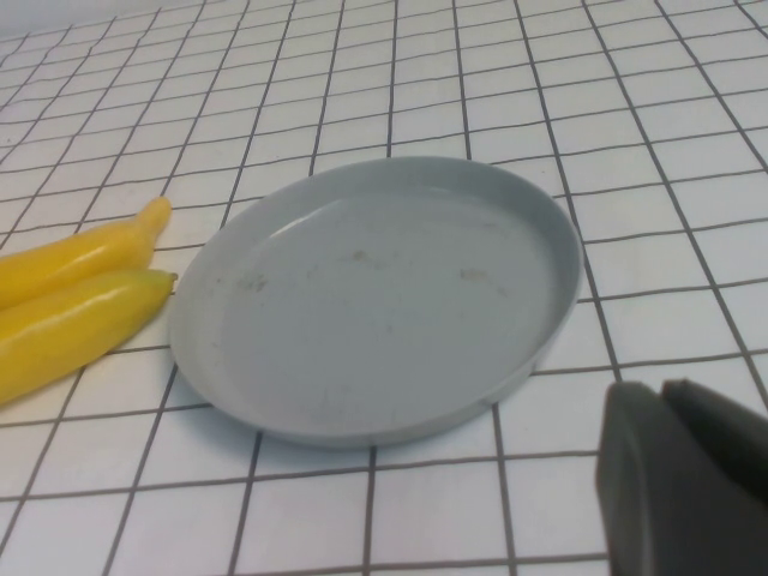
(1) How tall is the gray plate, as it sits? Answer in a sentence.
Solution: It stands 1.6 cm high.
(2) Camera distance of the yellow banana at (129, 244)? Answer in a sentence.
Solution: That's 39.6 cm.
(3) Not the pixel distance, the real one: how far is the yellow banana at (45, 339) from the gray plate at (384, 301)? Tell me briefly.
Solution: About 15.8 cm, straight-line.
